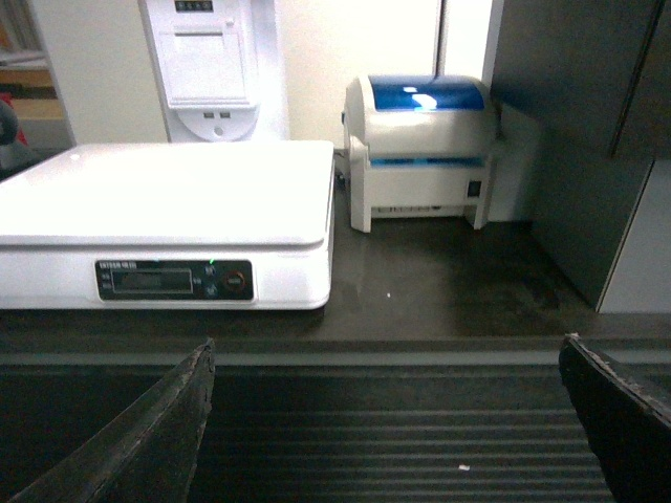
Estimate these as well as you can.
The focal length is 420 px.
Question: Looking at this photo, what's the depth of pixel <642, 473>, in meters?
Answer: Maybe 0.075 meters.

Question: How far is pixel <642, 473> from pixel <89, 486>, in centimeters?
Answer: I'd say 9.1 centimeters.

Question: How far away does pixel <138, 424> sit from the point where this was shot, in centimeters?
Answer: It's roughly 7.3 centimeters from the lens.

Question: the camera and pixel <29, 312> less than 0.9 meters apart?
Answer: Yes

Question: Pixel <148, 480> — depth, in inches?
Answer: 2.8 inches or so.

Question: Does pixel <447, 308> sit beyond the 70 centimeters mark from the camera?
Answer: No

